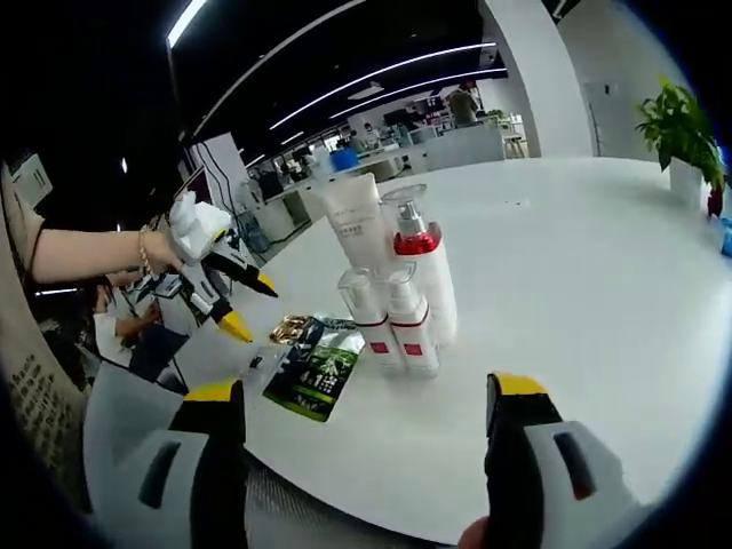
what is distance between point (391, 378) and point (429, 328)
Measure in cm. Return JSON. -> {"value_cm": 8.0}
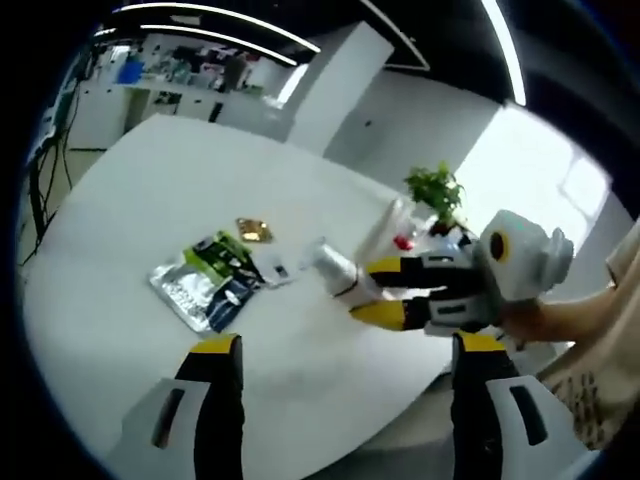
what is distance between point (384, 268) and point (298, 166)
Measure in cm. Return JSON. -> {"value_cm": 71.2}
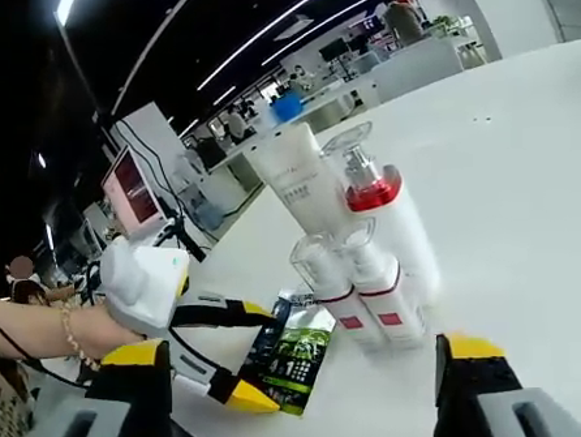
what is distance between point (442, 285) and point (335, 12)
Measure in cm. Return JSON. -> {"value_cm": 534.0}
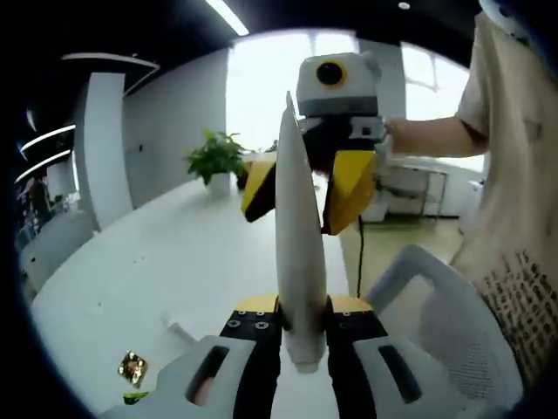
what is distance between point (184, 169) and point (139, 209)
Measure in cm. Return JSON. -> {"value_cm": 174.6}
